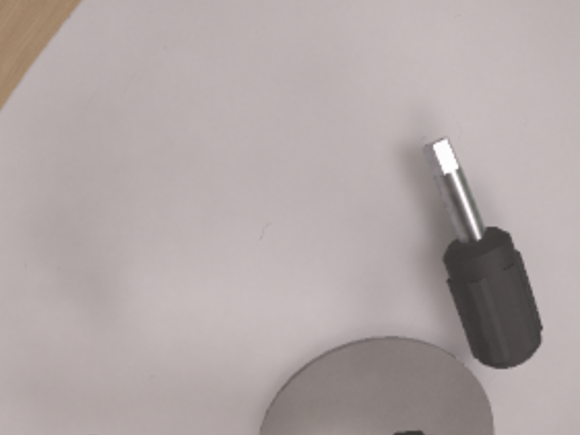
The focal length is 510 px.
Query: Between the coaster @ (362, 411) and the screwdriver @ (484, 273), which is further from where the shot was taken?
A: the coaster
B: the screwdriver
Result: A
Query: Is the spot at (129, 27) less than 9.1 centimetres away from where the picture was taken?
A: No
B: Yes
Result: A
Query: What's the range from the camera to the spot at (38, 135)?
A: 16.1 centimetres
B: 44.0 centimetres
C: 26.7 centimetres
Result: A
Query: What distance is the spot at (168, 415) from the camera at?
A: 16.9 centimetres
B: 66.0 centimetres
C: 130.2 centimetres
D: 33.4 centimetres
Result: A
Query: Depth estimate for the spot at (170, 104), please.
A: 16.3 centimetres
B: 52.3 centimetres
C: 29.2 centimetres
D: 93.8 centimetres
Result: A
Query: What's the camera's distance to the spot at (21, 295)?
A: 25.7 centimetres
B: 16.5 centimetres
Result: B
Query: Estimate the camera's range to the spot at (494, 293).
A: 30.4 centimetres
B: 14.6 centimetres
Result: B
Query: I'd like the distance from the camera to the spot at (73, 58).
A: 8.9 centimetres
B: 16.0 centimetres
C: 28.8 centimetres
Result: B
